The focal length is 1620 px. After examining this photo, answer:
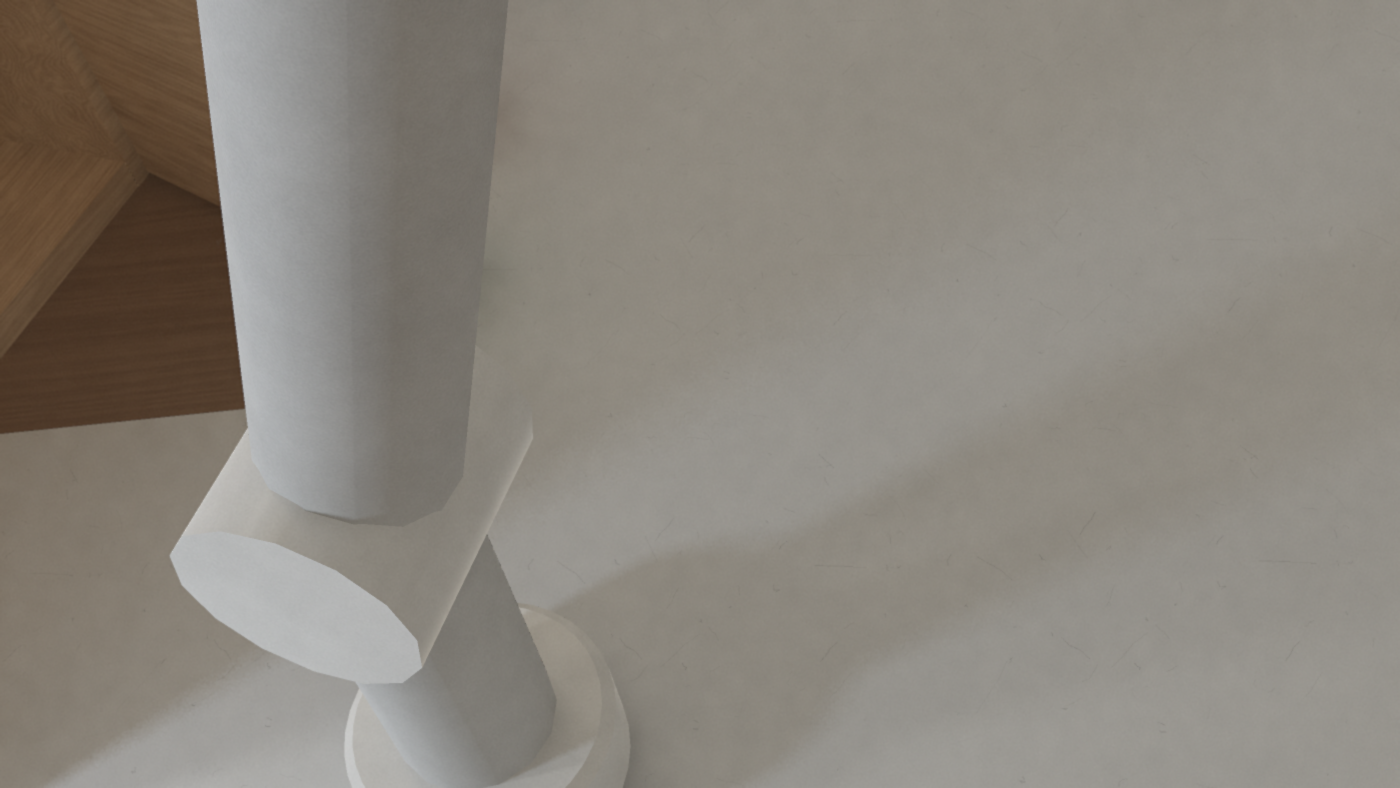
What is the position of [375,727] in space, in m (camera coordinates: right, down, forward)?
(-0.107, 0.110, 0.535)

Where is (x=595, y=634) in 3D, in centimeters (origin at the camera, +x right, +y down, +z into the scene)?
(-3.8, 8.7, 58.7)

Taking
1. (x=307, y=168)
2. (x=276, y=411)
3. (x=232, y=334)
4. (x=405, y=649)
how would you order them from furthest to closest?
(x=232, y=334) → (x=405, y=649) → (x=276, y=411) → (x=307, y=168)

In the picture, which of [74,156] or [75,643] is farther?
[74,156]

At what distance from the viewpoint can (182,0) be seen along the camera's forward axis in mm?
630

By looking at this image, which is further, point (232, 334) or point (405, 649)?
point (232, 334)

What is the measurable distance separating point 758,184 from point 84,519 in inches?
12.52

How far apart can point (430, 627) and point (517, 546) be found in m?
0.20

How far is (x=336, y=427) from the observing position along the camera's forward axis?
0.36 meters

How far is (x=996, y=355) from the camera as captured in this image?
64.2 centimetres

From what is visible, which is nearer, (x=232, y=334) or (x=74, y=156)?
(x=232, y=334)

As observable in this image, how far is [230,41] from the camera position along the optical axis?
26.9cm

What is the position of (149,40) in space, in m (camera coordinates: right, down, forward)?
(-0.229, -0.147, 0.674)

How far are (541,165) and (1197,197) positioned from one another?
11.50 inches

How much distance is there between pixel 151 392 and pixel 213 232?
95 mm

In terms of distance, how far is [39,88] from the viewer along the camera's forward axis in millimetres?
747

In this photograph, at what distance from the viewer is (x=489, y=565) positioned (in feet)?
1.51

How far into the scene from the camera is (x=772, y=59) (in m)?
0.78

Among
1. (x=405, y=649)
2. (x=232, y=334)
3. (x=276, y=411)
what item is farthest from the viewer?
(x=232, y=334)

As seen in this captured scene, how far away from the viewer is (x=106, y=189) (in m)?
0.76

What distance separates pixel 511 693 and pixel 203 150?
0.35 meters

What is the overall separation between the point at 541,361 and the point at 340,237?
37.4 cm

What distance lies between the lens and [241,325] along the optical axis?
0.35 meters
